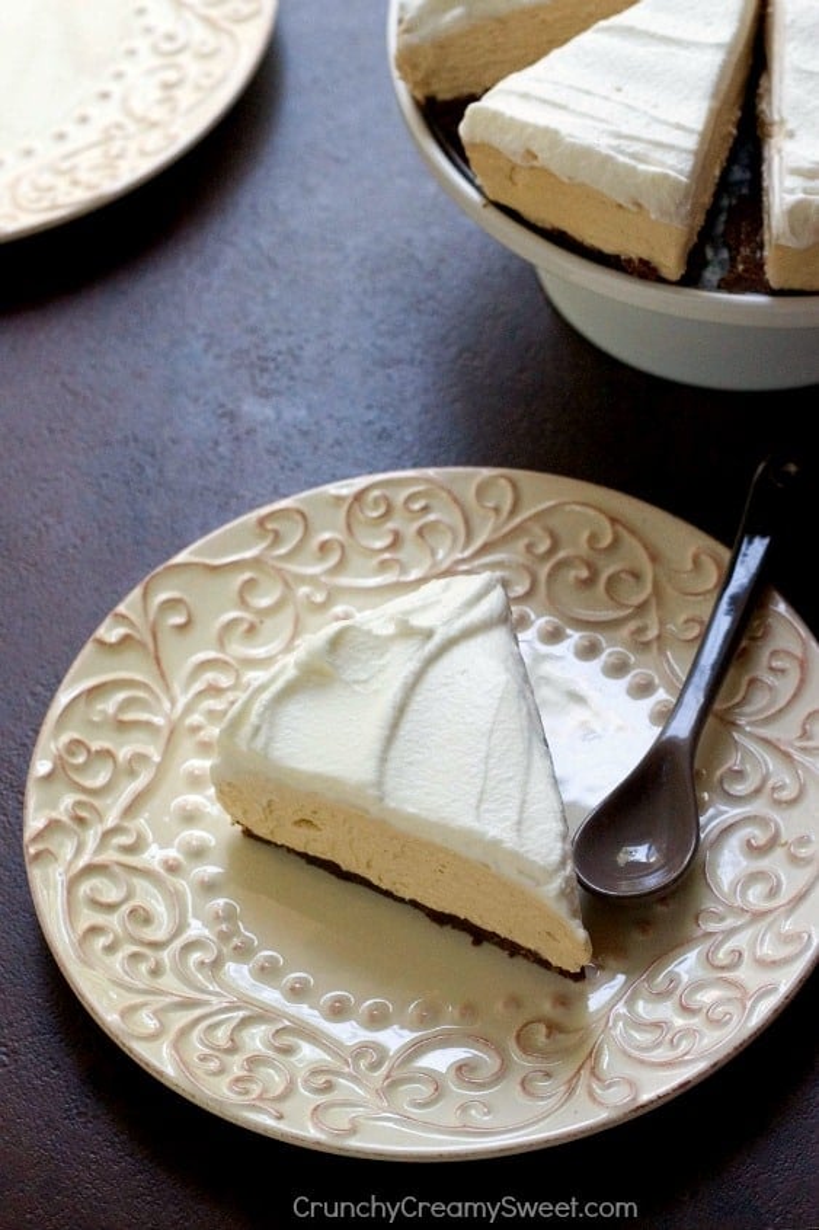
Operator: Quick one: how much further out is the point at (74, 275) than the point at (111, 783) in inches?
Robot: 5.5
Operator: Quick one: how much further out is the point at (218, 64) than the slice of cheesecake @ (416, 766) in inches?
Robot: 7.5
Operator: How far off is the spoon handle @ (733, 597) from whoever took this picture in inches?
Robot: 24.6
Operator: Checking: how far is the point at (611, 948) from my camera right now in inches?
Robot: 23.0
